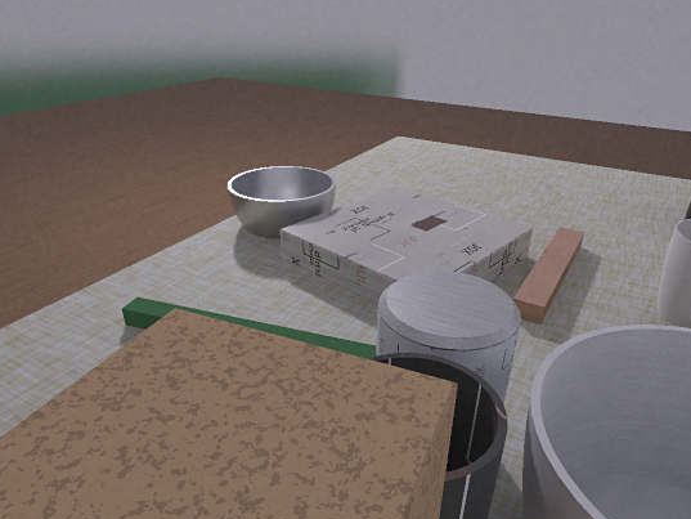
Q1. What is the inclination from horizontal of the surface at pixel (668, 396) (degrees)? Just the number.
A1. 82

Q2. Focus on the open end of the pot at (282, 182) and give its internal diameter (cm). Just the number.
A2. 11.8

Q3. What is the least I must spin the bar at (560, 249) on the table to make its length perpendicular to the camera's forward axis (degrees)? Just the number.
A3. 58

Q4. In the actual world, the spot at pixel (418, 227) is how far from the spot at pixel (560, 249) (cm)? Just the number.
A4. 14.8

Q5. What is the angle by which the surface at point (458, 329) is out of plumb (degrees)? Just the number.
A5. 90

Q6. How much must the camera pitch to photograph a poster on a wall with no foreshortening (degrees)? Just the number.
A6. 27

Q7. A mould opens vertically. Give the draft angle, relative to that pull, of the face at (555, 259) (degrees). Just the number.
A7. 90

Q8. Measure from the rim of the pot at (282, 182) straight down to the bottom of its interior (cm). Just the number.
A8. 4.9

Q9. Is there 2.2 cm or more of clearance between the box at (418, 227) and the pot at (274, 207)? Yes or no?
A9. No.

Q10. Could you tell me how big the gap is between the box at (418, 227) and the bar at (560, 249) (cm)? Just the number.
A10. 1.8

